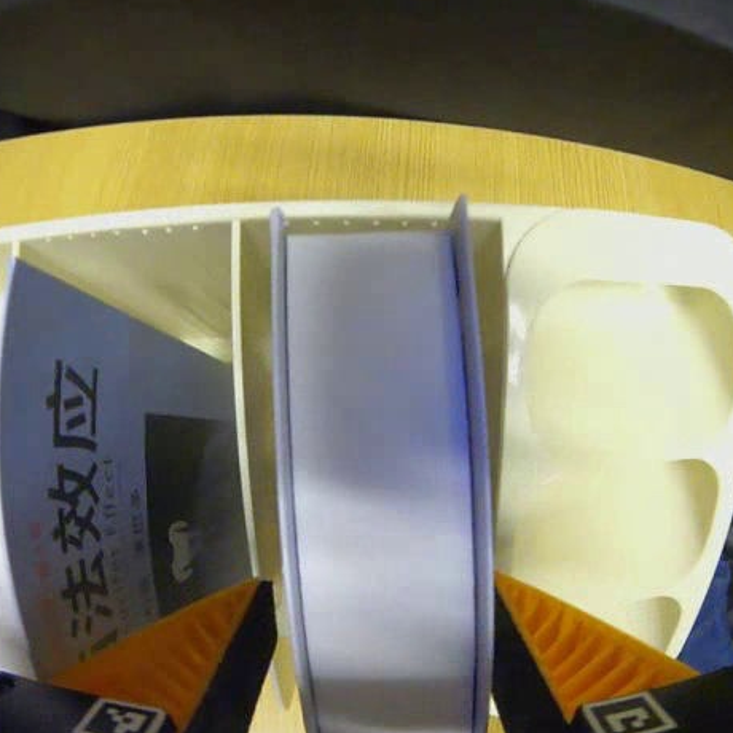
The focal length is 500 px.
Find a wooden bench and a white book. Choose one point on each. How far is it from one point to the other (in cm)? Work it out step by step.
Wooden bench: at (322, 153), depth ≈ 33.0 cm
White book: at (381, 497), depth ≈ 10.0 cm
Offset across the image ≈ 21.4 cm
Depth offset = 33.0 - 10.0 = 23.0 cm
Total distance = sqrt(offset across the image^2 + depth offset^2) = sqrt(21.4^2 + 23.0^2) = 31.4 cm
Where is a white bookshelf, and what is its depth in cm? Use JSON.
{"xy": [639, 274], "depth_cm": 14.2}
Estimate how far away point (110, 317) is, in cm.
12.1
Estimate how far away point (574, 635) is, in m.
0.10
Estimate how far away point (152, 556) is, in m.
0.13
